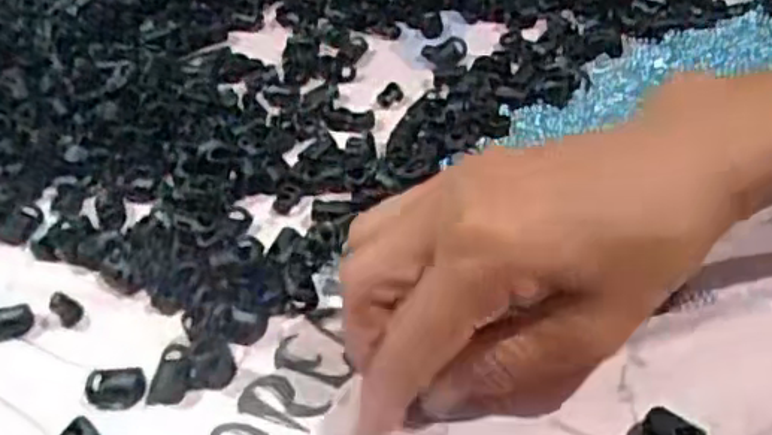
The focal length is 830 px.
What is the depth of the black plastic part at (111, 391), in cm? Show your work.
Endpoints: (84, 389), (146, 389)
Physical size ≈ 2.3 cm
Size in the image = 146 - 84 = 62 px
Depth = focal length · physical size / size in the image = 830 · 2.3 / 62 = 30.8 cm
